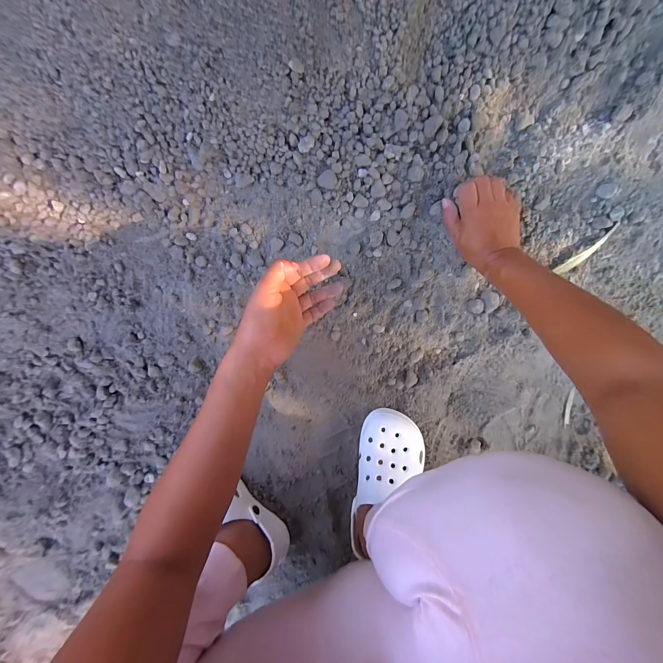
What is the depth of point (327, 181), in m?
0.432
